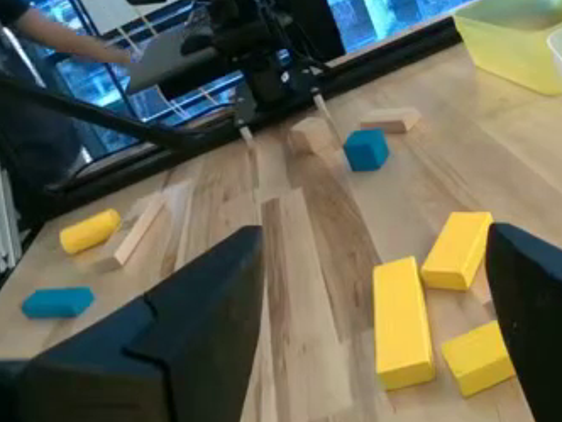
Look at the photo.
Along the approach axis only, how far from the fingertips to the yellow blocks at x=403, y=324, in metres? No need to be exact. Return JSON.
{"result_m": 0.16}
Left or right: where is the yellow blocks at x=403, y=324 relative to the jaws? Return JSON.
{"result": "right"}
